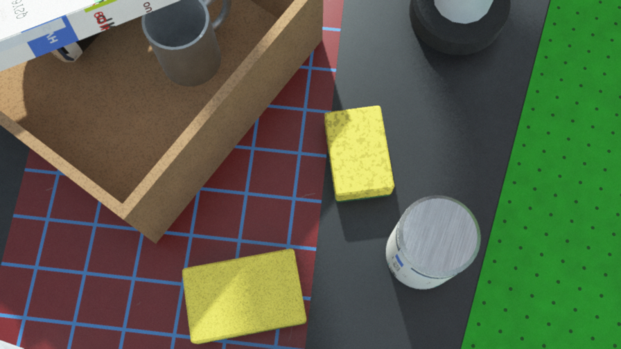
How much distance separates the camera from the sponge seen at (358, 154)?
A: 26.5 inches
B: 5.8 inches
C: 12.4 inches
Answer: A
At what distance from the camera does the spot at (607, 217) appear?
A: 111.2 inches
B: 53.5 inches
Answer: B
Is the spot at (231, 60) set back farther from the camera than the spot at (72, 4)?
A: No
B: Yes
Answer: B
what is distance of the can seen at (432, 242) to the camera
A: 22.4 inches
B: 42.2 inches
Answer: A
